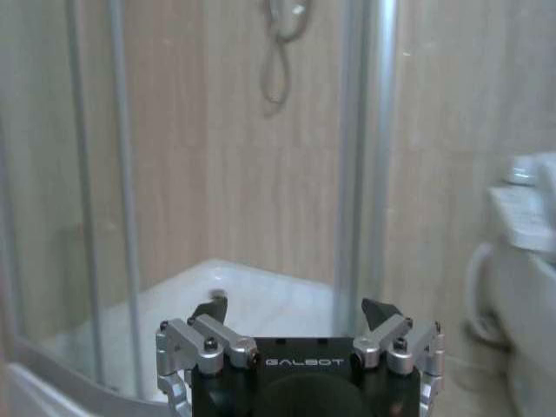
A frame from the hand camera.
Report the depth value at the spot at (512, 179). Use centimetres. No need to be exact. 74 centimeters.
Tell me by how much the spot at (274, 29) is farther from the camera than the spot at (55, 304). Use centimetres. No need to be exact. 34 centimeters.
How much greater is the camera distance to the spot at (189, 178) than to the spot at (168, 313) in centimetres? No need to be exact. 22 centimeters.
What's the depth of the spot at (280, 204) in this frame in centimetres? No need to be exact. 118 centimeters.
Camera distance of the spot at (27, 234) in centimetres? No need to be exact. 74 centimeters.
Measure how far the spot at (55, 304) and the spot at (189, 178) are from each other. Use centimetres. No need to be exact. 64 centimeters.
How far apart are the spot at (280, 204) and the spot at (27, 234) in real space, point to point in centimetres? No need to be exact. 81 centimeters.
